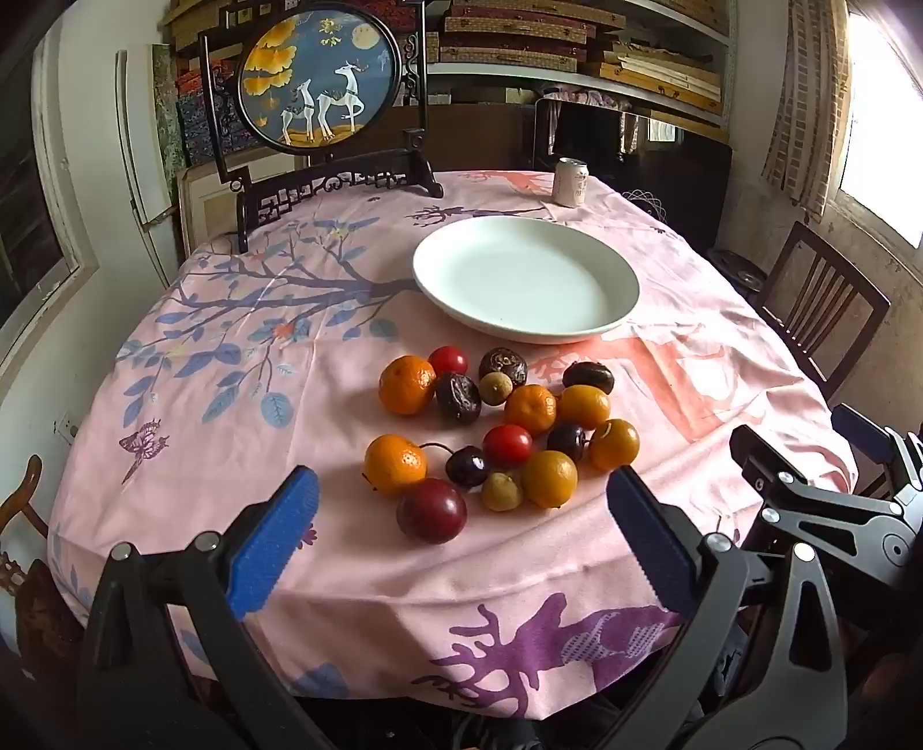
### Tell me how wide the dark cherry at [466, 467] is.
approx. 2.6cm

### What is the direct line distance between the white plate at [514, 277] and the dark cherry at [466, 467]?
approx. 25.5cm

### Please tell me the depth of the dark cherry at [466, 467] as seen from the camera.
approx. 21.4cm

### How far is the drink can at [569, 191] from me, looking through this camera?
approx. 58.5cm

